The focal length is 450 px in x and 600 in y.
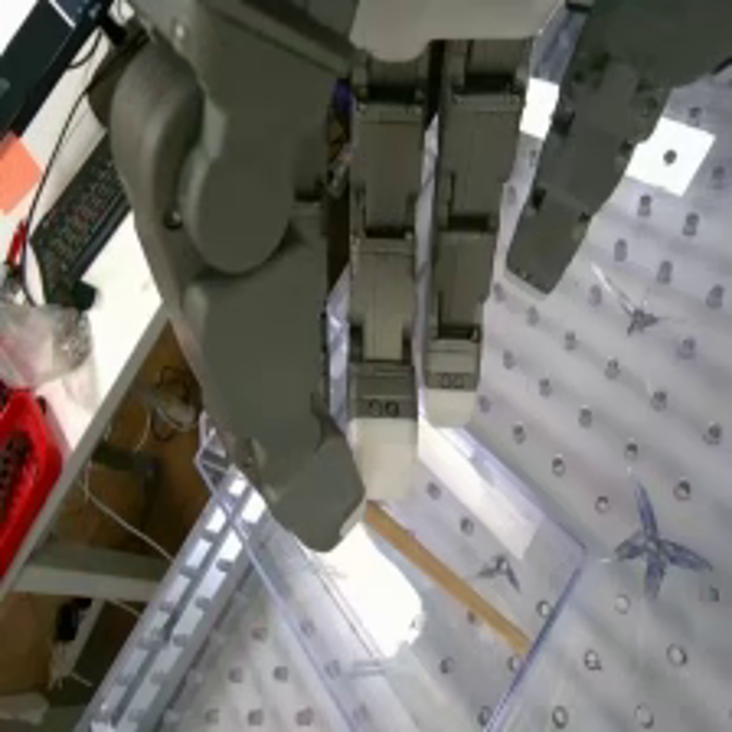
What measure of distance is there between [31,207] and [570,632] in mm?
952

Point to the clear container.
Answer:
(524, 580)

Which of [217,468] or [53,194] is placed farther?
[53,194]

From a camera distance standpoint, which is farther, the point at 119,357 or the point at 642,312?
the point at 119,357

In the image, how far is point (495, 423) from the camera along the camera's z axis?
0.267 m

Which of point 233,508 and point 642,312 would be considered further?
point 233,508

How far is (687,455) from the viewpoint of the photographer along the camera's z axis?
21.8 centimetres

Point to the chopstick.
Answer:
(449, 580)

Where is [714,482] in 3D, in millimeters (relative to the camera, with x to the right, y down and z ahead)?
(162, 42, 210)

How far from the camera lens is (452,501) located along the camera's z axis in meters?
0.263

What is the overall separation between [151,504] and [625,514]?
150.2 centimetres

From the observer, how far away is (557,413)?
252 mm

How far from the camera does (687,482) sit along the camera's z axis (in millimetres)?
215

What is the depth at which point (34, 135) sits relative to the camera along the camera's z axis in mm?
883

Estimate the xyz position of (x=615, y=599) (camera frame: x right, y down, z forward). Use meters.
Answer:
(0.118, 0.086, 0.214)

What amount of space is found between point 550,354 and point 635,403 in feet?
0.159

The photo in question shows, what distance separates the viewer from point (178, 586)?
1.092 feet

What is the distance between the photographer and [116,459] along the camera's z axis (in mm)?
1400

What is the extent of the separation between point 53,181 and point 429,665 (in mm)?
886
